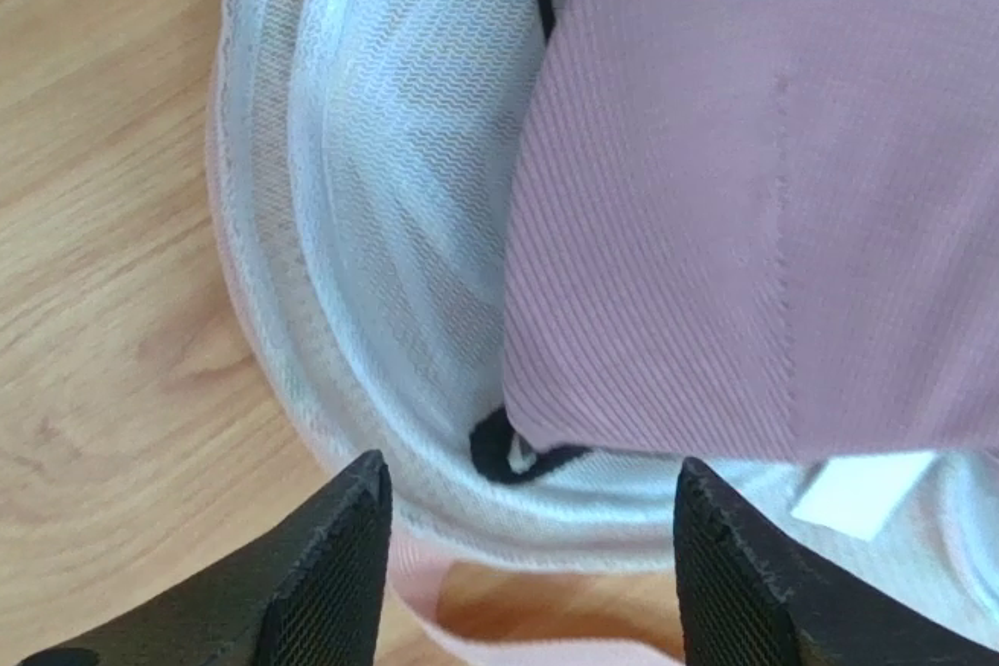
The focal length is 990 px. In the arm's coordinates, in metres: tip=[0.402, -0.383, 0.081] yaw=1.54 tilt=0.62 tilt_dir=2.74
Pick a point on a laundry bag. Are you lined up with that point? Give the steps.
Laundry bag: pixel (376, 96)
Spot straight below the gripper: (468, 370)
Offset right in the image ~ -0.017 m
Offset up in the image ~ 0.053 m
Image right, in the arm's axes = (cos(yaw), sin(yaw)) = (cos(1.54), sin(1.54)) = (0.031, 1.000)
Image up, in the arm's axes = (-sin(yaw), cos(yaw)) = (-1.000, 0.031)
Move = offset right * image right + offset up * image up = -0.017 * (0.031, 1.000) + 0.053 * (-1.000, 0.031) = (-0.054, -0.015) m
New position = tip + move = (0.402, -0.383) + (-0.054, -0.015) = (0.348, -0.398) m
Distance to move = sqrt((-0.054)**2 + (-0.015)**2) = 0.056 m
Lined up (within 0.02 m)? 0.056 >= 0.02, so no
